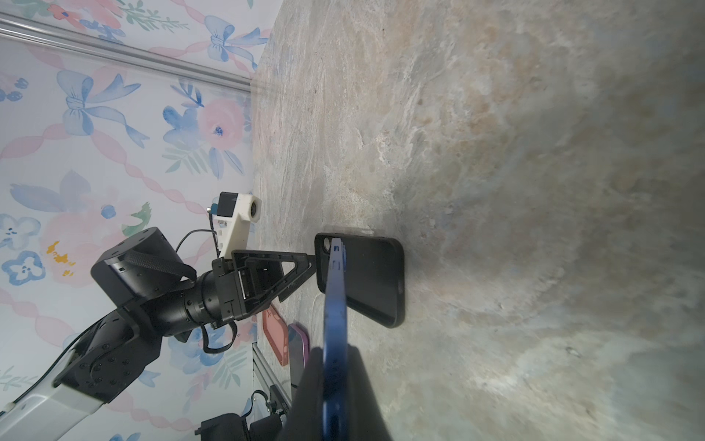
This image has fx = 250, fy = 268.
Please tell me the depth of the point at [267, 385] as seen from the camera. 586 mm
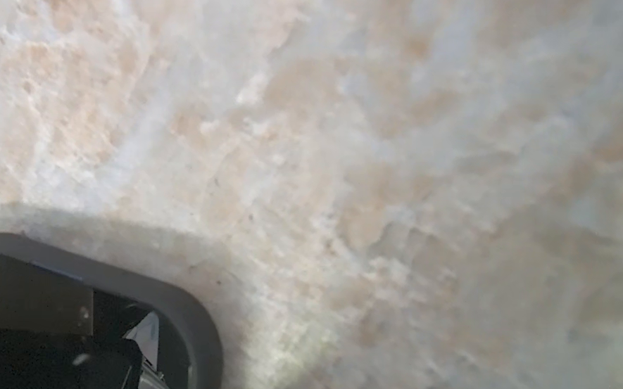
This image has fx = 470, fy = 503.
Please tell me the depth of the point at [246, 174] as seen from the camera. 88 mm
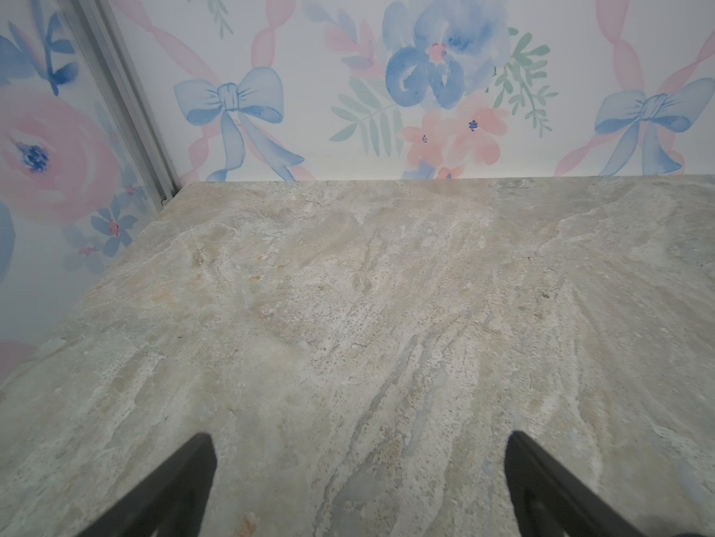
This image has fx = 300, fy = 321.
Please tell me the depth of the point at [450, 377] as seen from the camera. 209 mm
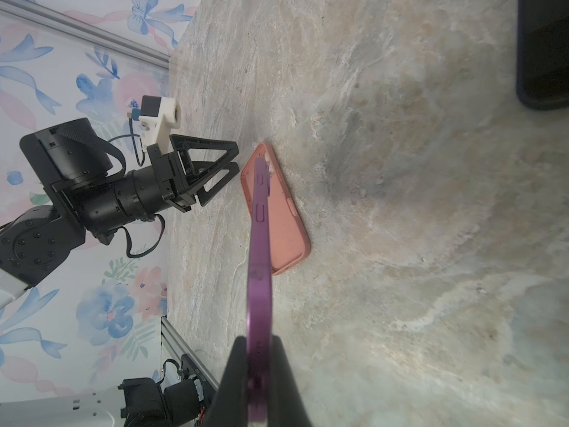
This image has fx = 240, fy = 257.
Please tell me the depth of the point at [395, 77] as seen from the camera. 198 mm
